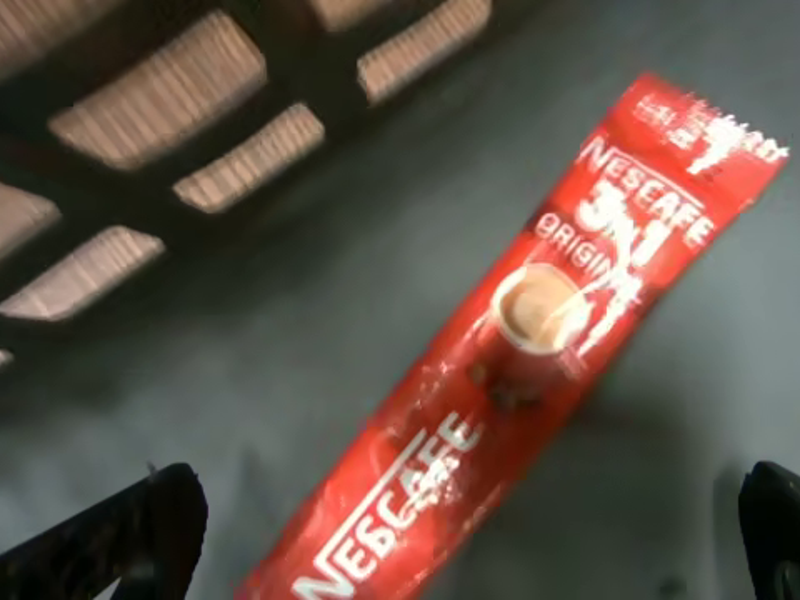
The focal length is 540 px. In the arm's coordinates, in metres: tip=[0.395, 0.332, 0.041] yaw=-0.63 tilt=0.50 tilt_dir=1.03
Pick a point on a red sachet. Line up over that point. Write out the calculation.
Red sachet: at (675, 167)
Going straight down, the gripper lands at: (470, 483)
Gap right in the image ≈ 0.039 m
Gap up in the image ≈ 0.060 m
Image right, in the arm's axes = (cos(yaw), sin(yaw)) = (cos(-0.63), sin(-0.63)) = (0.808, -0.589)
Image up, in the arm's axes = (-sin(yaw), cos(yaw)) = (0.589, 0.808)
Move = gap right · image right + gap up · image up = 0.039 · (0.808, -0.589) + 0.060 · (0.589, 0.808) = (0.067, 0.026) m
Goal = tip + move = (0.395, 0.332) + (0.067, 0.026) = (0.462, 0.358) m
Length of the move = √(0.067² + 0.026²) = 0.072 m
Lined up before the move (within 0.02 m)? 0.072 ≥ 0.02, so no
